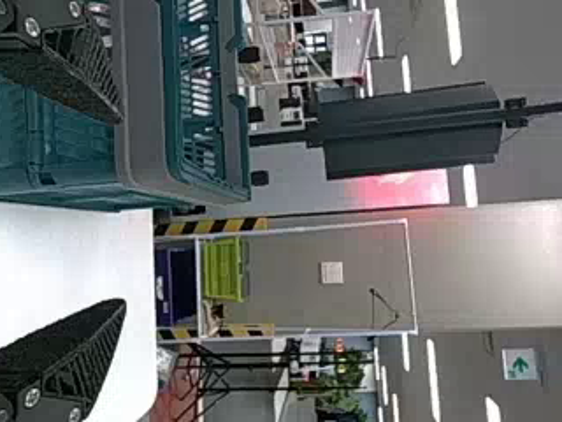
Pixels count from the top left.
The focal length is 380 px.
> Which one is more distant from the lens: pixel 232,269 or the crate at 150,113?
pixel 232,269
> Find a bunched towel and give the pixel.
no bunched towel in this image
